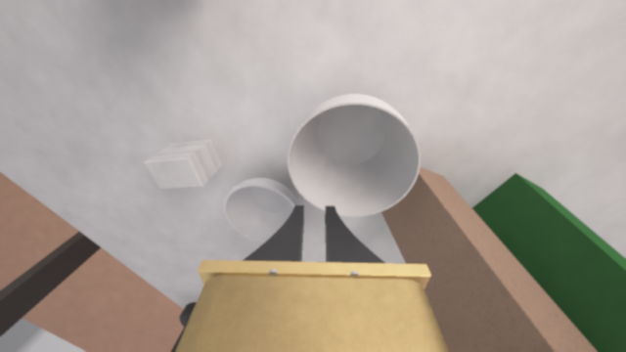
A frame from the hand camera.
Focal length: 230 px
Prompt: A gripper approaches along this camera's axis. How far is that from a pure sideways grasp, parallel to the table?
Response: 57°

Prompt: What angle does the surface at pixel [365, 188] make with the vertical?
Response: 12°

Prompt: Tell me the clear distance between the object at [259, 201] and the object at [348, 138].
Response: 35 mm

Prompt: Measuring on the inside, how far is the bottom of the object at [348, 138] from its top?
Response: 59 mm

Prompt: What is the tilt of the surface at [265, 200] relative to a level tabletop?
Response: 0°

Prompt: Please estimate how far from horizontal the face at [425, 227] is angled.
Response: 72°

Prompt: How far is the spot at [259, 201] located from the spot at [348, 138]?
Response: 127 mm

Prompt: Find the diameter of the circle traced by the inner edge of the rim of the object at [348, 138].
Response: 86 mm

